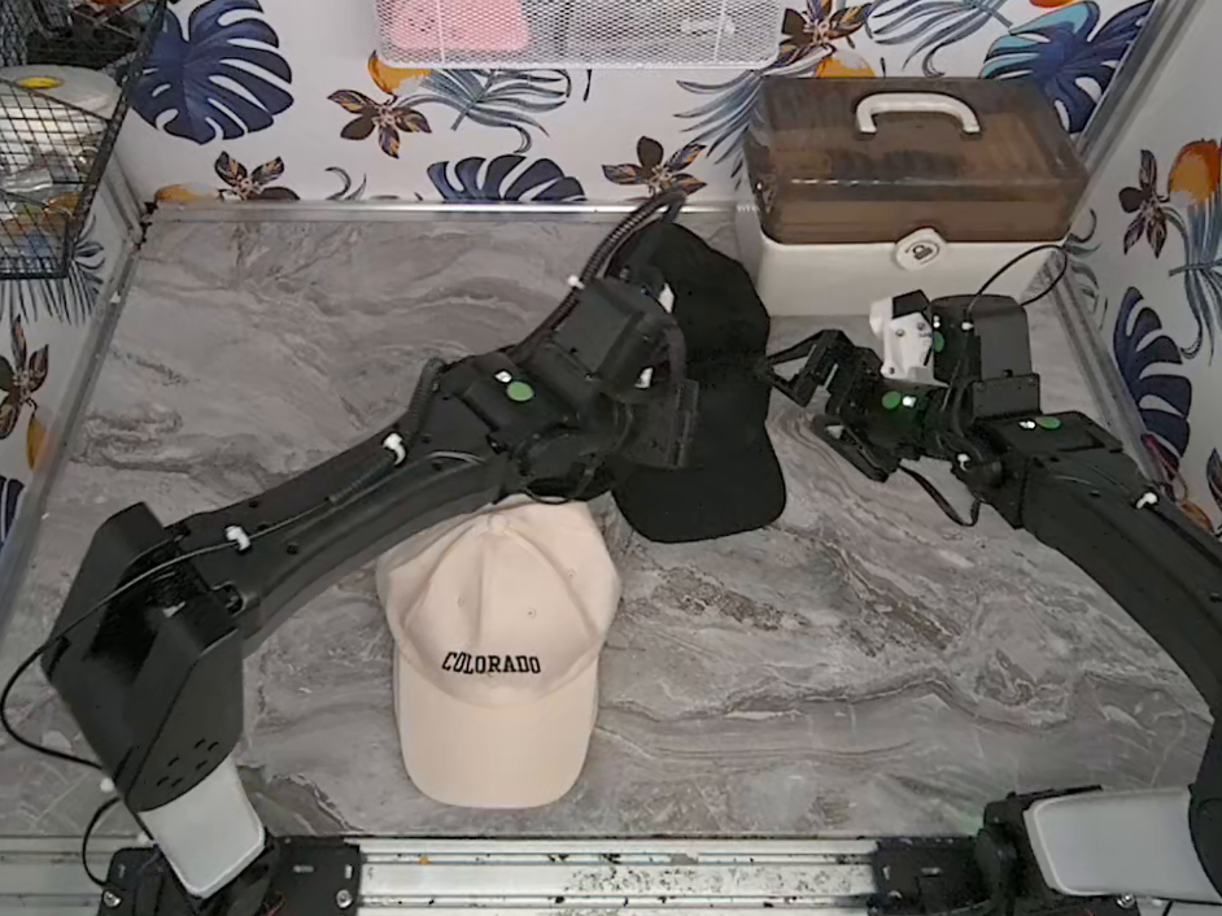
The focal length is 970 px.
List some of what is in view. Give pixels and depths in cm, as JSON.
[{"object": "aluminium base rail", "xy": [462, 903], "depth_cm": 77.0}, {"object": "pink triangle card", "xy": [461, 4], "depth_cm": 88.5}]
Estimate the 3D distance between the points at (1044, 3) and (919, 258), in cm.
30.9
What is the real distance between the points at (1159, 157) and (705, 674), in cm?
76.1
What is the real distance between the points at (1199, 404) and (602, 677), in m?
0.694
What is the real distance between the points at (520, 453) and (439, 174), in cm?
73.8
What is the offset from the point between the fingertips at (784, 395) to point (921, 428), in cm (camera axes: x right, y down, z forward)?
7.1, 1.5, -13.5
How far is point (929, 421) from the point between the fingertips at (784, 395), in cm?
16.2
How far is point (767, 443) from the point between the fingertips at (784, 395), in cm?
16.6
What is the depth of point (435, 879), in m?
0.779
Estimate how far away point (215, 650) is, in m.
0.427
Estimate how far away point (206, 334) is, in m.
1.124
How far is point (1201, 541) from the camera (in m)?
0.530
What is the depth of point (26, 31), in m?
0.967
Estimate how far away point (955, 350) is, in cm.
69.5
